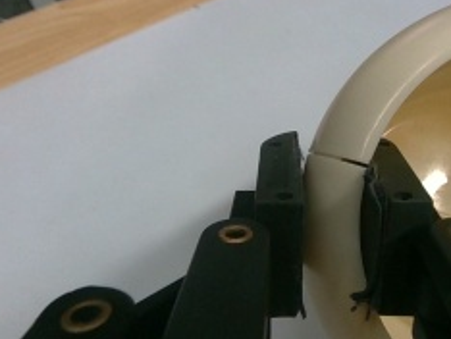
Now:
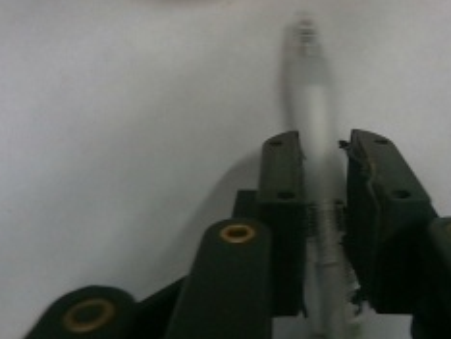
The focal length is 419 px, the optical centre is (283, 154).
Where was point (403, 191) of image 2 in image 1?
on the gripper
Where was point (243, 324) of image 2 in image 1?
on the gripper
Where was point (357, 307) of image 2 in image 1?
moved
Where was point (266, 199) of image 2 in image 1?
on the gripper
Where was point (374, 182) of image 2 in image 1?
on the gripper
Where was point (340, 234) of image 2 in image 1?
moved
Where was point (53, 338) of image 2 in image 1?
on the gripper
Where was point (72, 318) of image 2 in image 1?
on the gripper
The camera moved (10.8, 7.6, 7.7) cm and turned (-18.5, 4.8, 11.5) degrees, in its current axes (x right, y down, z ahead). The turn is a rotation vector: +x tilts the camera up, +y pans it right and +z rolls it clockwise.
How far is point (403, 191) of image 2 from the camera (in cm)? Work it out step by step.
Match in image 1: it moves with the camera, so can't triangulate
Depth: about 7.7 cm
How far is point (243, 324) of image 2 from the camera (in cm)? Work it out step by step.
Match in image 1: it moves with the camera, so can't triangulate
Depth: about 5.3 cm
